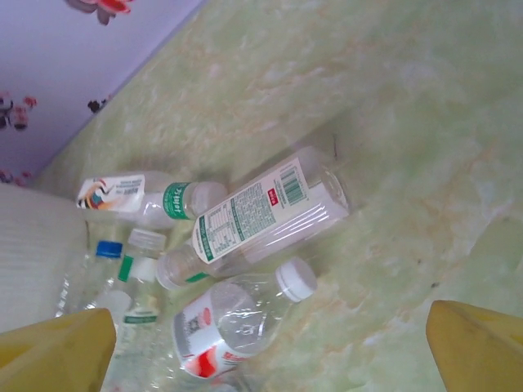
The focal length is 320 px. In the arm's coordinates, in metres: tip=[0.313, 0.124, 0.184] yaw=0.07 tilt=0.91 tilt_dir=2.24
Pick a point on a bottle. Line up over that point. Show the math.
Bottle: at (231, 322)
Spot straight below the gripper: (412, 297)
Error right in the image ≈ -0.118 m
Error up in the image ≈ -0.016 m
Image right, in the arm's axes = (cos(yaw), sin(yaw)) = (cos(0.07), sin(0.07)) = (0.998, 0.070)
Image up, in the arm's axes = (-sin(yaw), cos(yaw)) = (-0.070, 0.998)
Move = error right * image right + error up * image up = -0.118 * (0.998, 0.070) + (-0.016) * (-0.070, 0.998) = (-0.117, -0.024) m
Target = tip + move = (0.313, 0.124) + (-0.117, -0.024) = (0.196, 0.100) m
Distance to move = sqrt((-0.117)^2 + (-0.024)^2) = 0.119 m
Lined up to begin with (within 0.02 m)? 0.119 >= 0.02, so no
